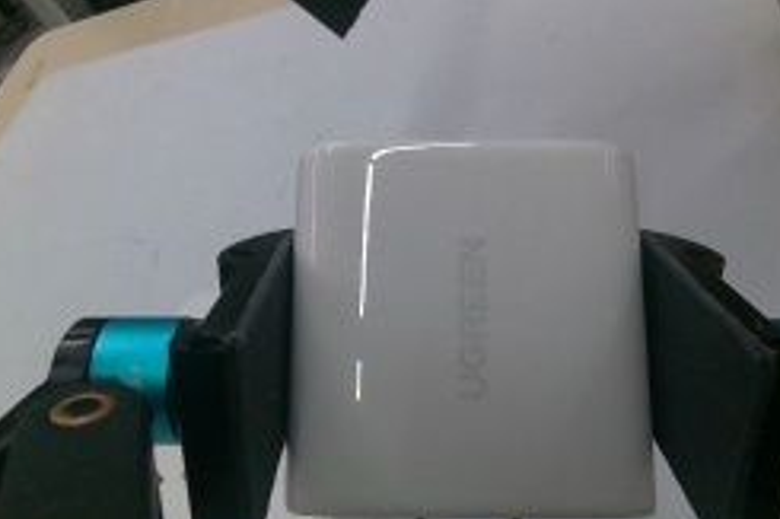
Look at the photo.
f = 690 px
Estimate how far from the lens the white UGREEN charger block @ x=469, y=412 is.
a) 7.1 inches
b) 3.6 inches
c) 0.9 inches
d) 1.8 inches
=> b
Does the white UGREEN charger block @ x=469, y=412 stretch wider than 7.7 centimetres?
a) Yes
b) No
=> b
